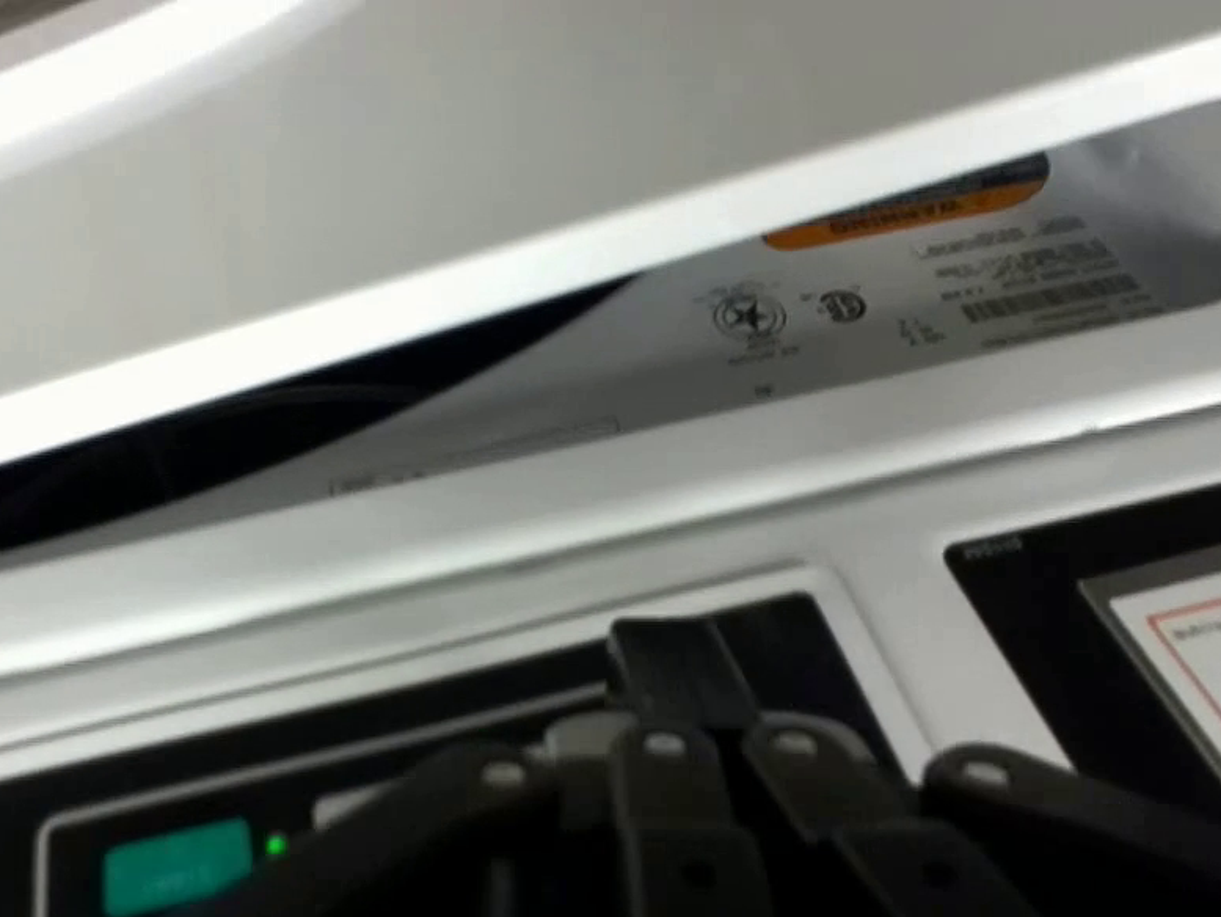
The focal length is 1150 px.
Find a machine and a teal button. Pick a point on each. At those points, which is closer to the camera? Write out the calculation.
Machine: at (116, 390), depth ≈ 21.0 cm
Teal button: at (171, 869), depth ≈ 18.6 cm
Comparison: 18.6 < 21.0
Closer to the camera: teal button
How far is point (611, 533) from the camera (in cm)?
22.5
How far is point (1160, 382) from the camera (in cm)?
23.3
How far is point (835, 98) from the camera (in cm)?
21.5
